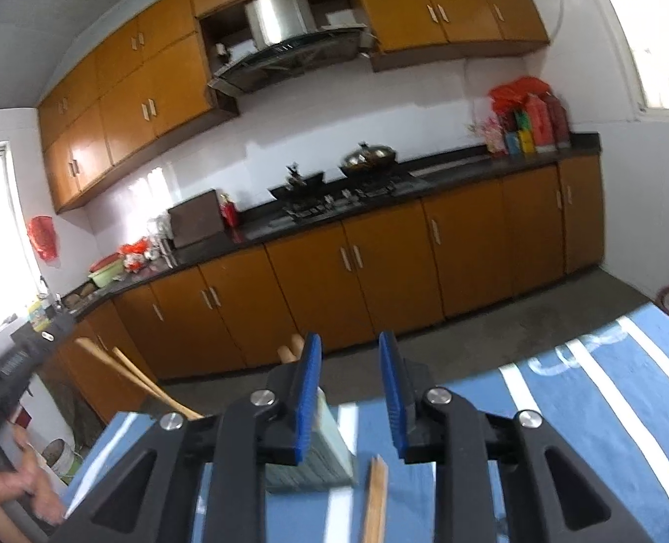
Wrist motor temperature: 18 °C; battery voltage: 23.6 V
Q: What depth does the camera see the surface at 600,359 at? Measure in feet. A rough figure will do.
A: About 1 foot
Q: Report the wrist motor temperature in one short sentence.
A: The wrist motor temperature is 18 °C.
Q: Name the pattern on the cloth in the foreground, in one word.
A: Striped
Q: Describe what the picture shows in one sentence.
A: A gripper with blue-padded jaws is over a blue and white cloth holding a container and wooden utensils, with brown cabinets, a dark countertop and a stove in the background.
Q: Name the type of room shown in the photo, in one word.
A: Kitchen
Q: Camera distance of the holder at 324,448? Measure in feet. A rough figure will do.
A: About 1 foot
